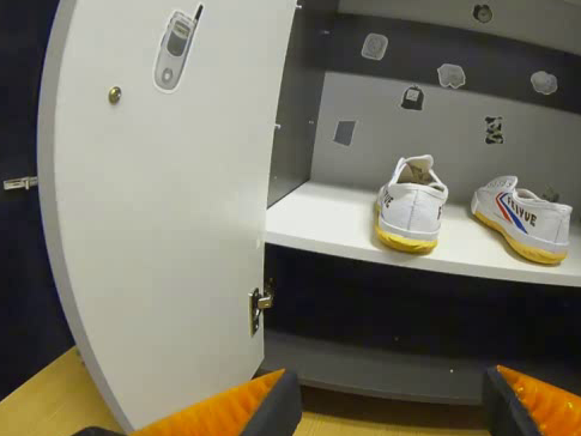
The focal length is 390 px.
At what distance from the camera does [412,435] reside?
1.454 ft

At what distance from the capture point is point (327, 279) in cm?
67.4

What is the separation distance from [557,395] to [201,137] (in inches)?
9.88

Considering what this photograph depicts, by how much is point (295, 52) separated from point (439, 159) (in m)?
0.32

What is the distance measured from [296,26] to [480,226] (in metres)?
0.37

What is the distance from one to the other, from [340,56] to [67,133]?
1.752 ft

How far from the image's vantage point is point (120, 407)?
0.20 metres

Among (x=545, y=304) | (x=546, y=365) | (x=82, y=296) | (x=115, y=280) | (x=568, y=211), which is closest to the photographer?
(x=82, y=296)

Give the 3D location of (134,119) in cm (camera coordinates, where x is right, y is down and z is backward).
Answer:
(-8.3, -5.5, -18.1)

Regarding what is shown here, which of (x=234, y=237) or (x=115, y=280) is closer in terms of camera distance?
(x=115, y=280)

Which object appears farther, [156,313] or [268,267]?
[268,267]

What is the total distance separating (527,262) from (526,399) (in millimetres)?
295

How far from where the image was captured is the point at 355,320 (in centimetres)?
54.6

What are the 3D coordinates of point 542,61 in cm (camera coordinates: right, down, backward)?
(39.6, -29.4, -47.5)

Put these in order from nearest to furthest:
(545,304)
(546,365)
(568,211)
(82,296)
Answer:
(82,296) → (568,211) → (546,365) → (545,304)

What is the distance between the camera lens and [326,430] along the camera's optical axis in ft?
1.53

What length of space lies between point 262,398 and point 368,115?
55.4 centimetres

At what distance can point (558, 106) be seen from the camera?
488 mm

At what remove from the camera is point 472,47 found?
50.6 cm

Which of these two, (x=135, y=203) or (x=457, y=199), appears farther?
(x=457, y=199)

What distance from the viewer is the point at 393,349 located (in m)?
0.48

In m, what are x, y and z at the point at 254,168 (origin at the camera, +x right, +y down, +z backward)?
(-0.034, -0.051, -0.347)

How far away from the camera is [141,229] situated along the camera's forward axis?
210 mm
